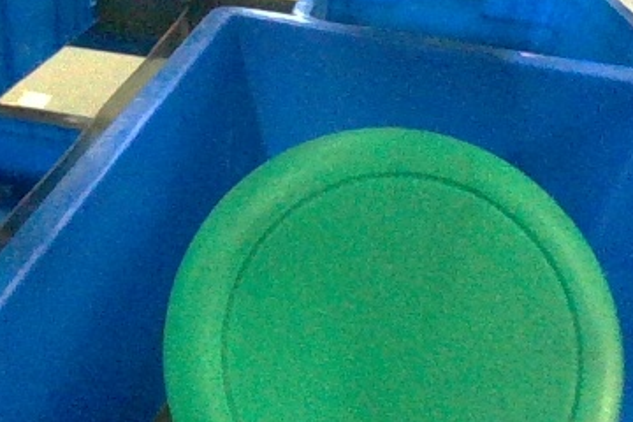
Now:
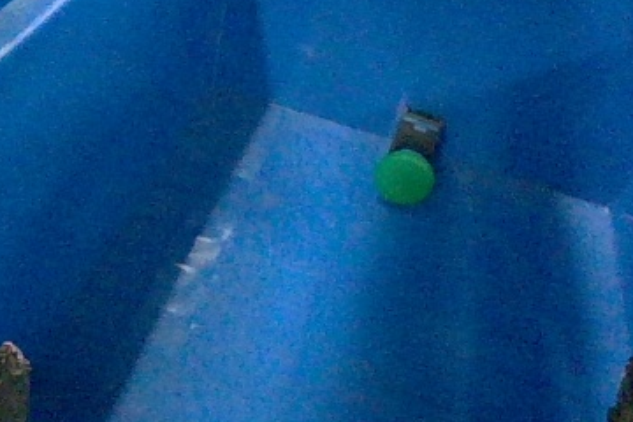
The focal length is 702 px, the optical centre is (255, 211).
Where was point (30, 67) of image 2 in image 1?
[108, 199]
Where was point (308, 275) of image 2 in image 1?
hidden
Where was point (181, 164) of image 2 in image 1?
hidden
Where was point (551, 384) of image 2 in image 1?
hidden
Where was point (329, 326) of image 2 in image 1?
hidden
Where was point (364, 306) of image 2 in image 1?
hidden
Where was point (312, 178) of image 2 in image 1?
hidden
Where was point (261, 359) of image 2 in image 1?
hidden
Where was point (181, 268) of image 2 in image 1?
hidden
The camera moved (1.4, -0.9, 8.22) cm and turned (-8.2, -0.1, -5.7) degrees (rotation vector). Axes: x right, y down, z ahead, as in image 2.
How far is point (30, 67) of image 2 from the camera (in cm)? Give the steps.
Same point in image 1: (108, 199)
Lens distortion: small
Without the rotation = (108, 199) rotated by (8.2, 0.1, 5.7) degrees = (114, 83)
Shift in x = 114 - 30 = 84 px
Pixels from centre = 114 - 255 = -141 px
Depth = (focal length × move right - pixels from centre × move ahead) / shift = (702 × 1.4 - (-141) × 8.22) / 84 = (982.8 - (-1159.02)) / 84 = 2141.82 / 84 = 25.5 cm
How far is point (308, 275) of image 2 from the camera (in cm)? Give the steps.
Same point in image 1: hidden, so can't triangulate
Depth ≈ 41.8 cm
